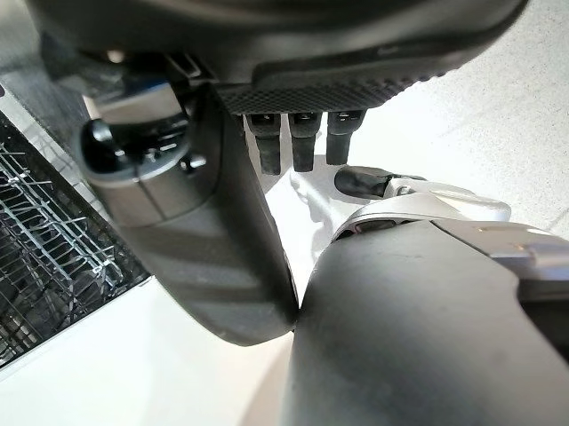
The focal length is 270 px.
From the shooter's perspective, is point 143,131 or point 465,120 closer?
point 143,131

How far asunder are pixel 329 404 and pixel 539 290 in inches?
1.91

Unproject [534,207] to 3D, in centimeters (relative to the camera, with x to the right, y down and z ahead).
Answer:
(64.0, -3.8, 68.2)

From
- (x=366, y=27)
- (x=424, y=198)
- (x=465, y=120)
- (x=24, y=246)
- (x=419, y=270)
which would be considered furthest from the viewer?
(x=465, y=120)

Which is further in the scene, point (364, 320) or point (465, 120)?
point (465, 120)

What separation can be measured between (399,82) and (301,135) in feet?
0.329

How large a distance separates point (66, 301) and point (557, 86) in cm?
113.6

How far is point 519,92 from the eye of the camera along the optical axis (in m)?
0.654

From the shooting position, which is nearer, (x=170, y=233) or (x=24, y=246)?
(x=170, y=233)

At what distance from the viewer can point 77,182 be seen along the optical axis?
54.0 centimetres

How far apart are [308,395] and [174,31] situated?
0.248 ft

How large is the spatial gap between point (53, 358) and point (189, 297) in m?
0.389

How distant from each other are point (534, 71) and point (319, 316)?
35.69 inches

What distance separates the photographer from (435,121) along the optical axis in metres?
0.678

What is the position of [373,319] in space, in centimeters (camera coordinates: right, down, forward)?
(2.0, 2.2, 6.0)

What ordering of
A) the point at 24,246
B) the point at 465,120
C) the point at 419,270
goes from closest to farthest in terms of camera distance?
the point at 419,270, the point at 24,246, the point at 465,120

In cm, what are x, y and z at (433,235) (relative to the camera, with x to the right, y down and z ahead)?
(4.7, 0.4, 8.4)

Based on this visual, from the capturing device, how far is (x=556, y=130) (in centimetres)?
64.3

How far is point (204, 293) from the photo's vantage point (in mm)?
69

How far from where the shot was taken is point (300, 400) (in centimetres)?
6.2

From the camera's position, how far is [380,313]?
6.0cm

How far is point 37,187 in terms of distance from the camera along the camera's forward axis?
1.696ft

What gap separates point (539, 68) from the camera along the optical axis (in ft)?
2.070
